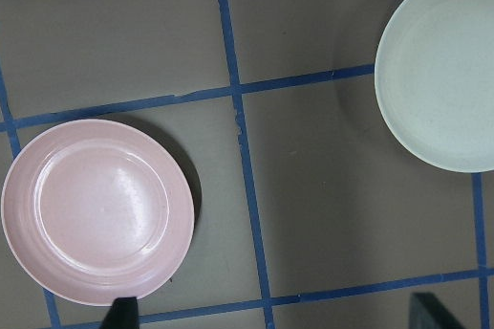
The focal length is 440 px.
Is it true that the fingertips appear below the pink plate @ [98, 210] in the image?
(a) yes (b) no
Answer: (a)
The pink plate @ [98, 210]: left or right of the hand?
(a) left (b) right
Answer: (a)
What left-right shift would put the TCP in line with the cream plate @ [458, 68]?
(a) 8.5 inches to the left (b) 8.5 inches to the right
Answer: (b)
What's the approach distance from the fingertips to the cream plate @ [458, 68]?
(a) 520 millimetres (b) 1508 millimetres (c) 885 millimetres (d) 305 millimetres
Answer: (d)
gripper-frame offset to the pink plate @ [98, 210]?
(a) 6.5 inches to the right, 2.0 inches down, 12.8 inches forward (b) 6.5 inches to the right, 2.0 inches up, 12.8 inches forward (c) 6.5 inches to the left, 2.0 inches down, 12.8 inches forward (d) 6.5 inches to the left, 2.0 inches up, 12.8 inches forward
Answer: (c)
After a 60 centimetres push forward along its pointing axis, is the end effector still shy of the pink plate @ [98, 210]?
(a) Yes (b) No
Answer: (b)
